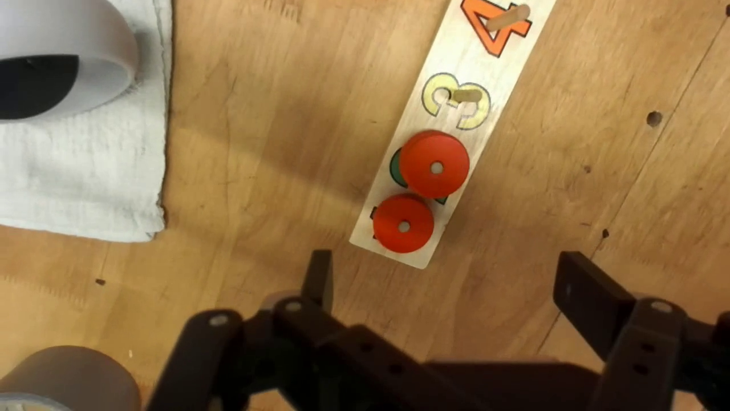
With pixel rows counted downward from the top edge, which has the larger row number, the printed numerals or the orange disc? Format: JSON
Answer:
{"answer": "the orange disc"}
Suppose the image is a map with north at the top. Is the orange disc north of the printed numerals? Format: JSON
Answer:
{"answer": "no"}
